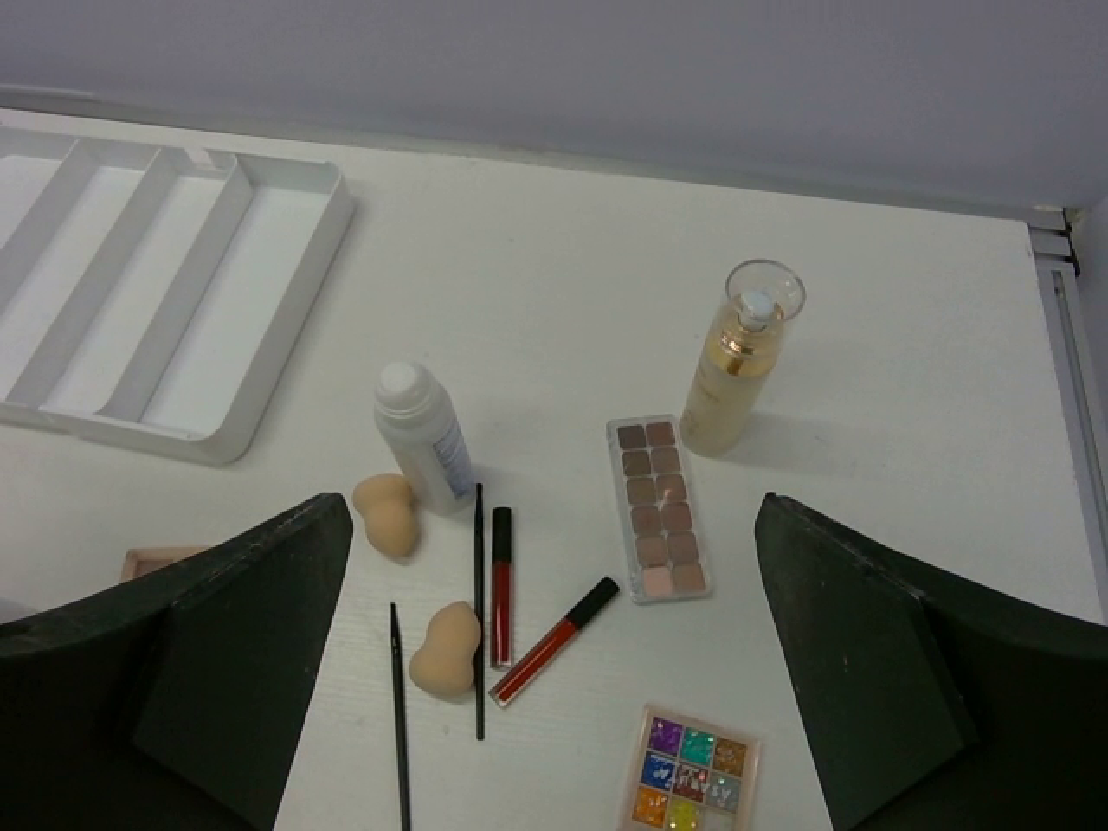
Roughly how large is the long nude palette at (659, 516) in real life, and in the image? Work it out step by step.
Actual span ~ 12.9 cm
Endpoints: (646, 418), (671, 600)
Span in pixels = sqrt((671 - 646)**2 + (600 - 418)**2) = 184 px
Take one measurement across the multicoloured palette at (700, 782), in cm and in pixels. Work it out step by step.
Actual span ~ 6.8 cm
Endpoints: (632, 768), (751, 793)
Span in pixels = sqrt((751 - 632)**2 + (793 - 768)**2) = 122 px
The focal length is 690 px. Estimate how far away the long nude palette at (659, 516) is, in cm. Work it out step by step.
Distance = focal length * actual span / span in pixels = 690 * 12.9 / 184 = 48.4 cm
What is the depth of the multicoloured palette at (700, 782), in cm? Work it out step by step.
Distance = focal length * actual span / span in pixels = 690 * 6.8 / 122 = 38.5 cm
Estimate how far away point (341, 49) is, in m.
0.59
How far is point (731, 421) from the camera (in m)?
0.44
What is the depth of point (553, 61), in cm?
56.6
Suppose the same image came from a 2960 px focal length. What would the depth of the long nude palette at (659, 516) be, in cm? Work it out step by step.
Distance = focal length * actual span / span in pixels = 2960 * 12.9 / 184 = 207.5 cm
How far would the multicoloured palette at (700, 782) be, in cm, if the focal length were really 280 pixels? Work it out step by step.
Distance = focal length * actual span / span in pixels = 280 * 6.8 / 122 = 15.6 cm
